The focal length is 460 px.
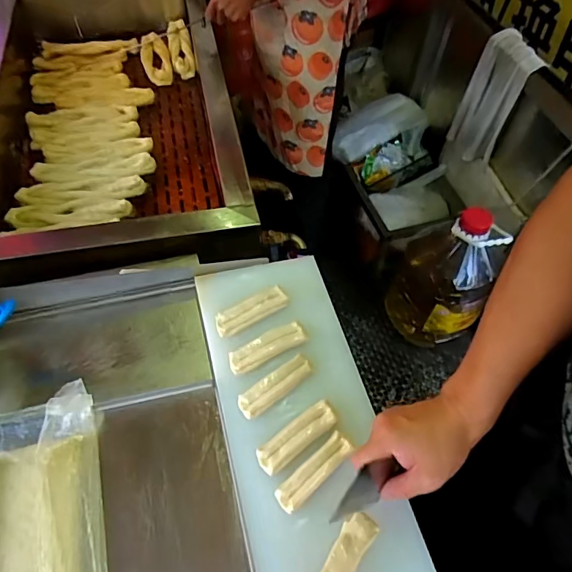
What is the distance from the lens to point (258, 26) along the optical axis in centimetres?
115.0

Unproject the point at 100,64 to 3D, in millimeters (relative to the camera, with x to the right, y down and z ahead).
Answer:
(-485, -576, 1206)

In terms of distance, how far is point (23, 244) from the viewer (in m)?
0.723

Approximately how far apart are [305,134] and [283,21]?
27.5 cm

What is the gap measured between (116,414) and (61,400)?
77 mm

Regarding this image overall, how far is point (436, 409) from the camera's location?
1.517 ft

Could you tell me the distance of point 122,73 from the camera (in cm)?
121.1

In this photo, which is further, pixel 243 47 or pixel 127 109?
pixel 243 47

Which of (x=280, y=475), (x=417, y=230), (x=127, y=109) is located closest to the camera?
(x=280, y=475)

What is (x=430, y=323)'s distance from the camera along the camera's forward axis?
1448mm

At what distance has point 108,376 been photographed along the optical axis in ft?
1.979

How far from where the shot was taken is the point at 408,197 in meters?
1.643

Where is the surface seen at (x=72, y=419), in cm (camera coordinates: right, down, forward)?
(-25.8, 16.1, 53.4)

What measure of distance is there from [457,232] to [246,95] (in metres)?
0.995

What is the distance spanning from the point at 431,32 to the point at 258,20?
692 mm

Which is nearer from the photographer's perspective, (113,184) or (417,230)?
(113,184)

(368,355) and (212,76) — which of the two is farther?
(368,355)

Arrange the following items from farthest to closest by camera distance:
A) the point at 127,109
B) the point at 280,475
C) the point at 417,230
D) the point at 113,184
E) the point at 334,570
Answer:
the point at 417,230 → the point at 127,109 → the point at 113,184 → the point at 280,475 → the point at 334,570

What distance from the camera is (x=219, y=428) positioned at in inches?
22.17

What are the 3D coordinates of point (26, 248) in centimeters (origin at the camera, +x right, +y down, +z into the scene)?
(-41.9, -6.0, 72.1)

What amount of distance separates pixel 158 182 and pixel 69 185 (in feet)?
0.611

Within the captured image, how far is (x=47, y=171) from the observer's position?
99.1cm

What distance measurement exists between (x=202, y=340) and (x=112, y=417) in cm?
15.4
